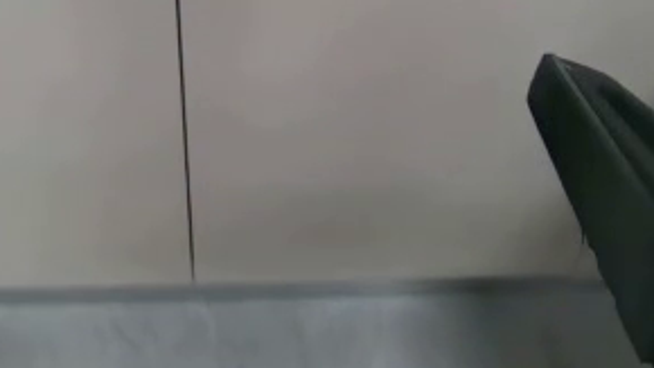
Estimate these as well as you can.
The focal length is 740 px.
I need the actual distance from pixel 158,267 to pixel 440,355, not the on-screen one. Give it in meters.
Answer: Looks like 0.33 m.
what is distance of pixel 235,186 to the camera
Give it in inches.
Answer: The camera is 25 in from pixel 235,186.
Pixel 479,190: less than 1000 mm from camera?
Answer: yep
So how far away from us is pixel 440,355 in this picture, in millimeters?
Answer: 853 mm, roughly.
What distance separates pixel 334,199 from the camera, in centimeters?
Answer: Somewhere near 68 cm.
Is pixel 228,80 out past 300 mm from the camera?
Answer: yep
